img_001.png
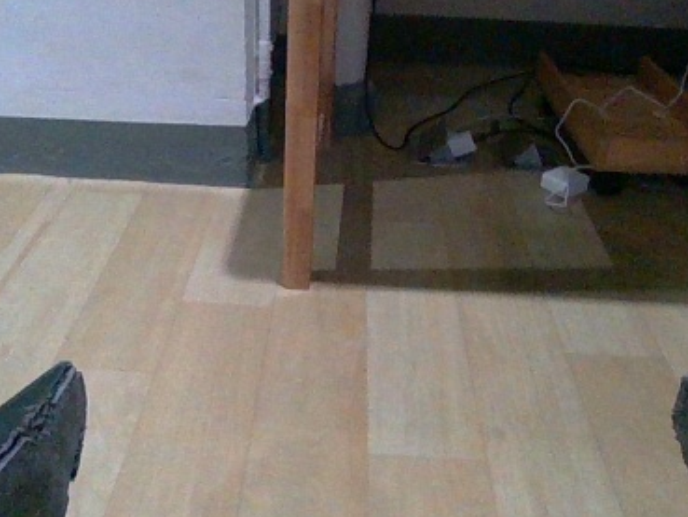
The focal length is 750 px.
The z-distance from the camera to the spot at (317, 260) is 105.3 cm.
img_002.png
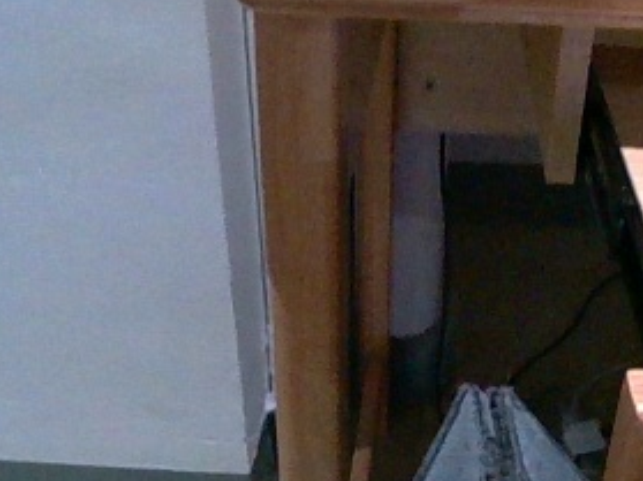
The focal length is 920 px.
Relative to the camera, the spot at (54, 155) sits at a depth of 78.1 cm.
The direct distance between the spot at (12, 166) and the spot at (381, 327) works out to 48.1 cm.
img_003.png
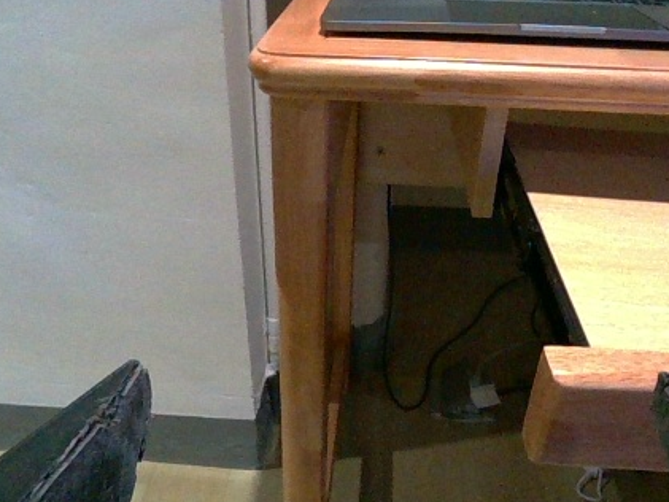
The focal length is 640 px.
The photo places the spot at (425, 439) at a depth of 109.4 cm.
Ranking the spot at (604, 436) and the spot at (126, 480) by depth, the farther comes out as the spot at (604, 436).
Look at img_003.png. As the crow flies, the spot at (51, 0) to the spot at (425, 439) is 85.8 cm.
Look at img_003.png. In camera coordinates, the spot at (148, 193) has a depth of 75.6 cm.
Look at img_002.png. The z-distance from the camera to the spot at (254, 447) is 98.2 cm.
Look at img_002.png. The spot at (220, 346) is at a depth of 88.5 cm.
